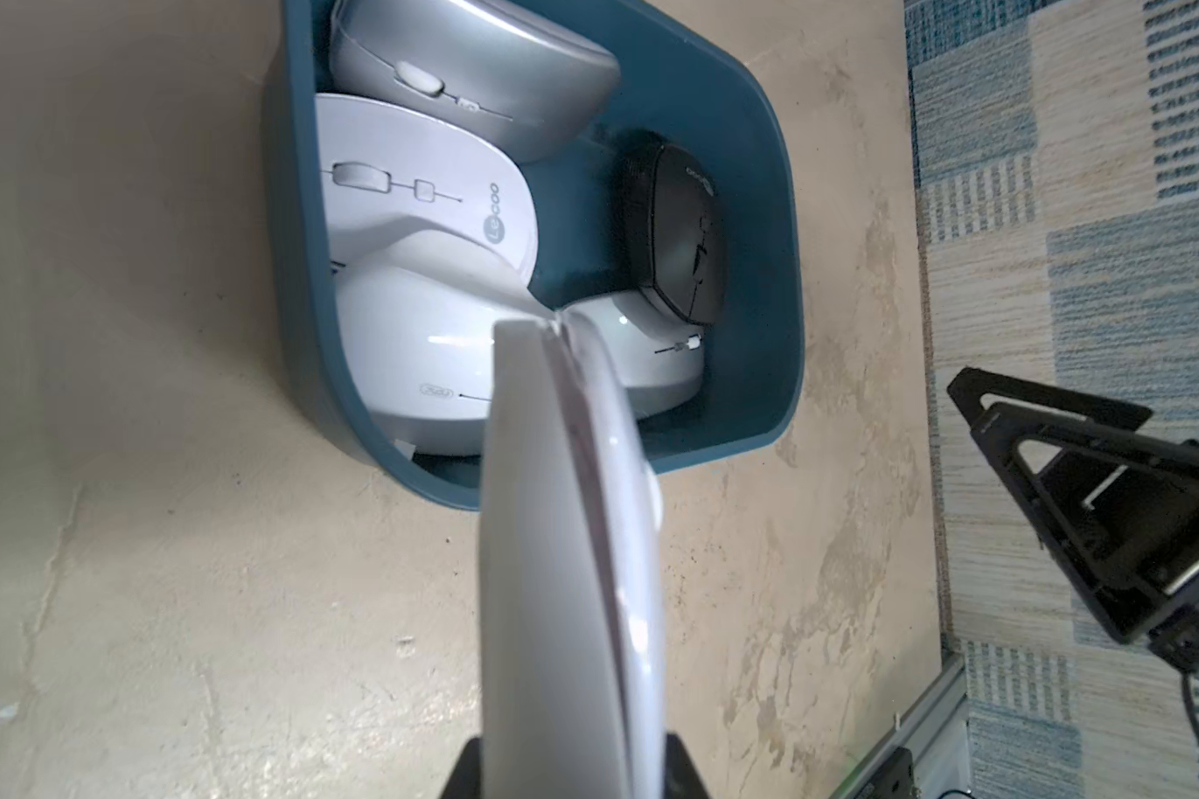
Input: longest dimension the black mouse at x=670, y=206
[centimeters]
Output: 8.4 centimeters
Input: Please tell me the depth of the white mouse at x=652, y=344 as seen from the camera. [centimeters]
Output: 27.3 centimeters
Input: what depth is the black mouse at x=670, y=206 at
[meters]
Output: 0.269 meters
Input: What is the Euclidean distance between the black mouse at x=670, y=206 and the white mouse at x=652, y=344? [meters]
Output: 0.059 meters
